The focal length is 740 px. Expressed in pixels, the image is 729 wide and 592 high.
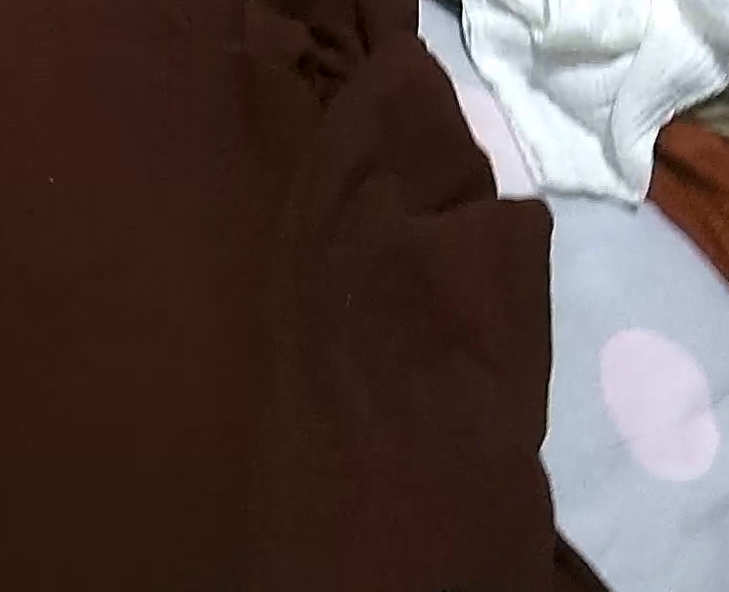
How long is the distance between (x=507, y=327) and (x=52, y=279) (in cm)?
15.3

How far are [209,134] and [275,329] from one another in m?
0.081

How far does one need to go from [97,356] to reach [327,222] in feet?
0.306

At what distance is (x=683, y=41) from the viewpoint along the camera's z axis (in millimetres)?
354

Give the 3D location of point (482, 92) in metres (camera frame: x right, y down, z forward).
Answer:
(0.060, -0.106, 0.365)

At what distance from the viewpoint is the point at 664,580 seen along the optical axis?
0.237m

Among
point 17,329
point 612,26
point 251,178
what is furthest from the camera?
point 612,26

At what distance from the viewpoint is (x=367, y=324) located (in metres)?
0.234

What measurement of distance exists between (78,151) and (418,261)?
0.401 feet

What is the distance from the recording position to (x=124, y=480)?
0.577 ft

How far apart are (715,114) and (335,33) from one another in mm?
223

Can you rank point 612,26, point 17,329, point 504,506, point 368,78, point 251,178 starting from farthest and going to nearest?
point 612,26
point 368,78
point 251,178
point 504,506
point 17,329

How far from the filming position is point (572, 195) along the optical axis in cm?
34.4

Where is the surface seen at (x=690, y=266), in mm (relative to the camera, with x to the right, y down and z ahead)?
(171, -21, 360)

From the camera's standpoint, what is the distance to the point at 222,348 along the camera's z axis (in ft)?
0.686

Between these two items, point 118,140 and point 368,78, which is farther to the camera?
point 368,78

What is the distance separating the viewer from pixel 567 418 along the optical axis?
0.259 meters

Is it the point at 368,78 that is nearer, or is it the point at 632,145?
the point at 368,78

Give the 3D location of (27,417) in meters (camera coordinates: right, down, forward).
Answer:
(-0.088, 0.029, 0.174)

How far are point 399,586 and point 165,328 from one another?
0.323 feet

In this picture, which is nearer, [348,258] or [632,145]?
[348,258]

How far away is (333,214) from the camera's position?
25.3cm

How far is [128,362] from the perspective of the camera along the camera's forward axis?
7.66 inches
